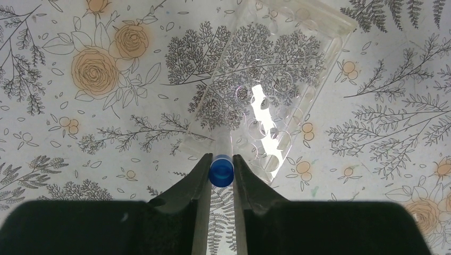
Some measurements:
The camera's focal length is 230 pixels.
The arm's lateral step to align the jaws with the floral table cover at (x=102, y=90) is ten centimetres to the left.
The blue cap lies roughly three centimetres from the fingertips.
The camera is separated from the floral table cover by nineteen centimetres.
